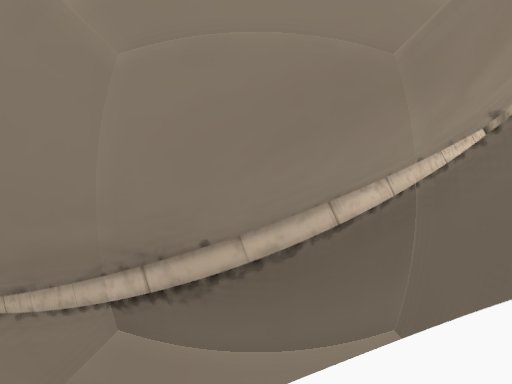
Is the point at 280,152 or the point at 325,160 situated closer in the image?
the point at 280,152

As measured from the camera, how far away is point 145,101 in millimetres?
69

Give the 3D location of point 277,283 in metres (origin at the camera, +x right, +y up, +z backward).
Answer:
(0.007, -0.031, -0.065)

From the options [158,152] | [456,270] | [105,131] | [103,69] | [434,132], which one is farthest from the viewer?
[434,132]

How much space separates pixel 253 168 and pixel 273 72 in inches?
3.89

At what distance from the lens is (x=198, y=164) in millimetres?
133

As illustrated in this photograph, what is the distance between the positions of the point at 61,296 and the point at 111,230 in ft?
2.089

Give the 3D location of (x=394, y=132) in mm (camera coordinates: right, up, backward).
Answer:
(184, 79, -220)

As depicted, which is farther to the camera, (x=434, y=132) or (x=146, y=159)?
(x=434, y=132)

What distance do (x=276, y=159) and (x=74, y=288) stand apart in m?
0.740

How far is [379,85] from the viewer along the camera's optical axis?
112 mm

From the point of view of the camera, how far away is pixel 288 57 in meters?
0.074

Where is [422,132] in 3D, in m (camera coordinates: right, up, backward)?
(0.306, 0.109, -0.276)

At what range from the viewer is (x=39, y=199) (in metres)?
0.079

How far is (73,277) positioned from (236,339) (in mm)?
597

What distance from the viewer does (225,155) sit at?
0.445ft

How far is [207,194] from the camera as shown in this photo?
0.619 ft

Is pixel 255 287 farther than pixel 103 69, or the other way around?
pixel 255 287

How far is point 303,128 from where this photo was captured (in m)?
0.139

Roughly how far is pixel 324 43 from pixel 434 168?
112.6 centimetres

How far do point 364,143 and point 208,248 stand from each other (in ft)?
1.519

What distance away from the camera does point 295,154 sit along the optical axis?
177 mm

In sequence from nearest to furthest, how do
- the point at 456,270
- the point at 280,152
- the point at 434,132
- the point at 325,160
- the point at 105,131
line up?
the point at 456,270
the point at 105,131
the point at 280,152
the point at 325,160
the point at 434,132
